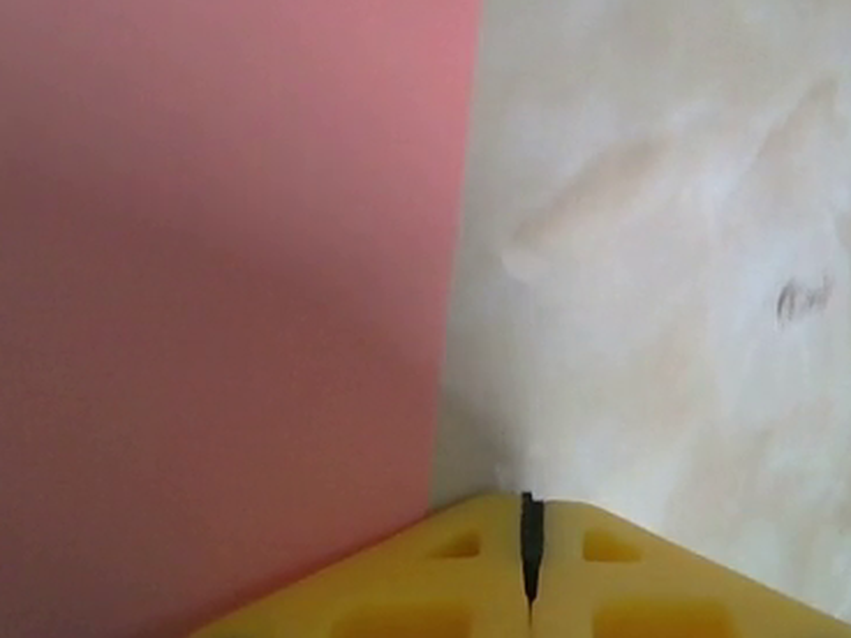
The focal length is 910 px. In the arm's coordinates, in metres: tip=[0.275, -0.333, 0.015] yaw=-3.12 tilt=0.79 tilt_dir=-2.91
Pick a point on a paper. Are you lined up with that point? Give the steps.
Paper: at (126, 121)
Spot straight below the gripper: (511, 538)
Offset right in the picture ~ -0.034 m
Offset up in the picture ~ 0.050 m
Picture right, in the arm's axes = (cos(yaw), sin(yaw)) = (cos(-3.12), sin(-3.12)) = (-1.000, -0.022)
Picture up, in the arm's axes = (-sin(yaw), cos(yaw)) = (0.022, -1.000)
Move = offset right * picture right + offset up * picture up = -0.034 * (-1.000, -0.022) + 0.050 * (0.022, -1.000) = (0.035, -0.049) m
Target = tip + move = (0.275, -0.333) + (0.035, -0.049) = (0.310, -0.382) m
Distance to move = sqrt(0.035**2 + (-0.049)**2) = 0.060 m
Lined up (within 0.02 m)? 0.060 >= 0.02, so no
